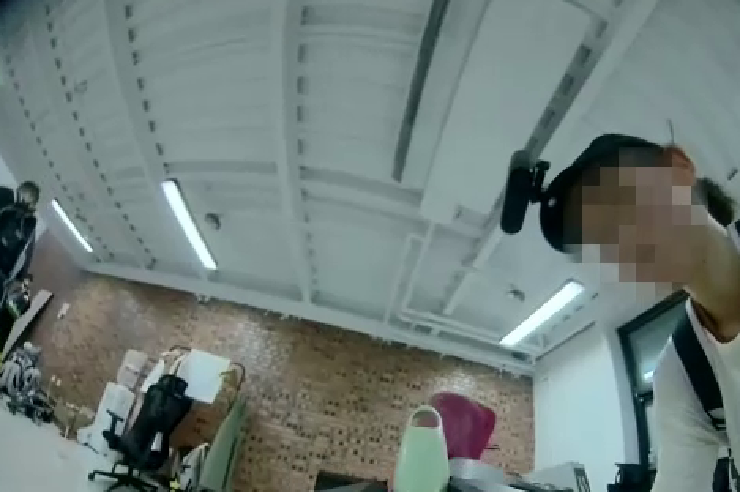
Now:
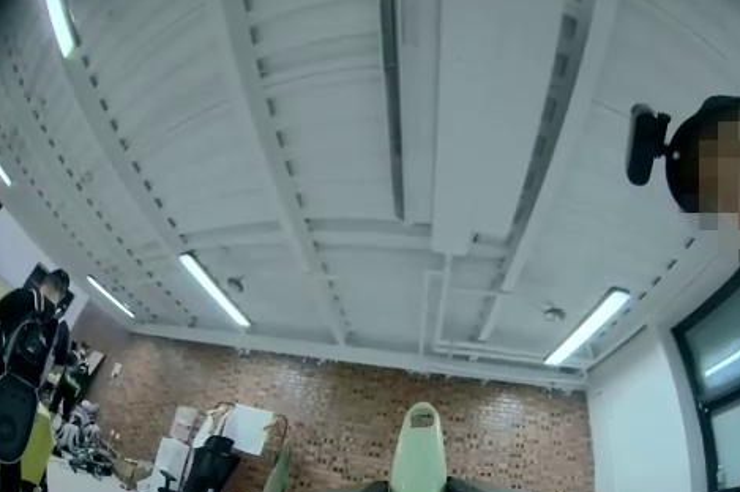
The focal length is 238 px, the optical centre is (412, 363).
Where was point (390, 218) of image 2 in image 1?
[385, 180]
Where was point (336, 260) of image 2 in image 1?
[321, 213]
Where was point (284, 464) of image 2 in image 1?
[237, 416]
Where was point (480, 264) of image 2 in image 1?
[456, 240]
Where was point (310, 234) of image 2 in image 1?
[300, 182]
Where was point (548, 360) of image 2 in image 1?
[502, 341]
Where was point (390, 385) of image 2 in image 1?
[352, 347]
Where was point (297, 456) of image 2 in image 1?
[250, 409]
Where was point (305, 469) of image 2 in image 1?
[257, 423]
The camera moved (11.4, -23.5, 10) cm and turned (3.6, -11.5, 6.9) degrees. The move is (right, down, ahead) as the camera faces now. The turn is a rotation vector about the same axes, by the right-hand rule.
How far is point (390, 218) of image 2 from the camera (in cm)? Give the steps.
Same point in image 1: (385, 180)
Lens distortion: too large to triangulate
Depth by eye ≈ 170.8 cm
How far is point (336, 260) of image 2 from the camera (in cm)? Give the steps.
Same point in image 1: (321, 213)
Lens distortion: too large to triangulate
Depth by eye ≈ 219.1 cm
